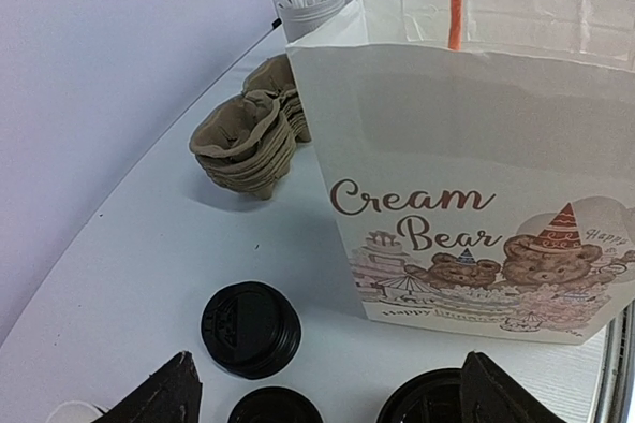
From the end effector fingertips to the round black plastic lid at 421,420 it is 126mm.
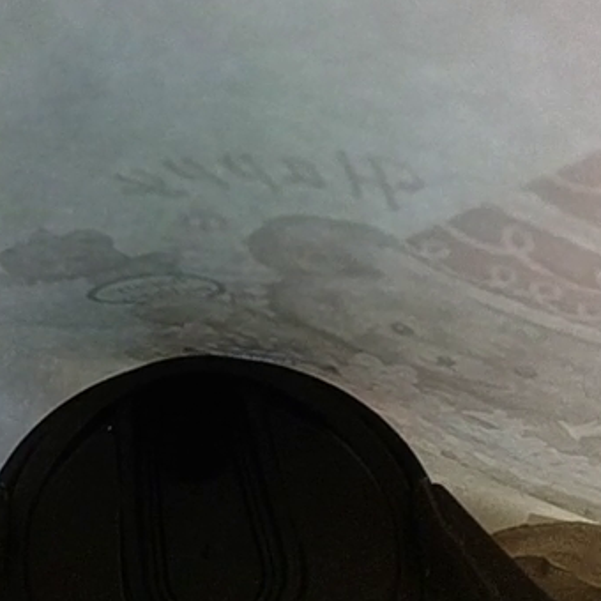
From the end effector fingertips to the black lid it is 9mm.
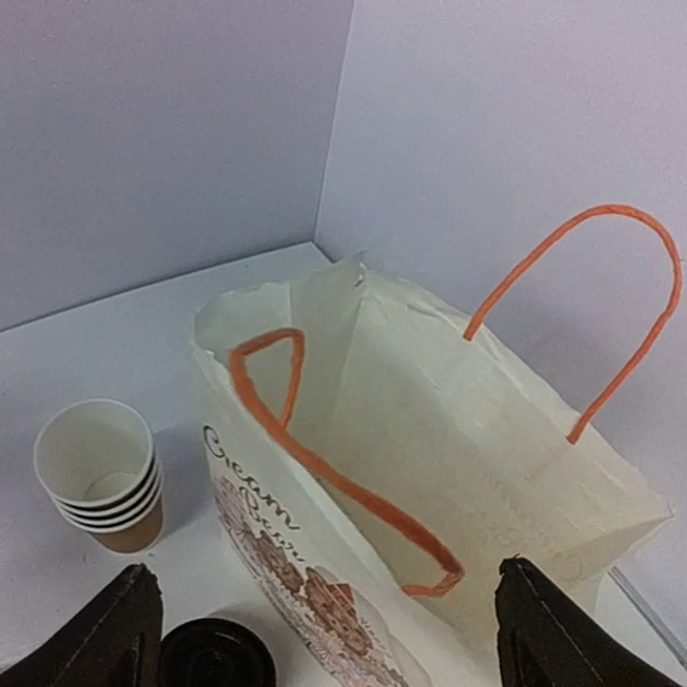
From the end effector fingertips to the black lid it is 282mm.
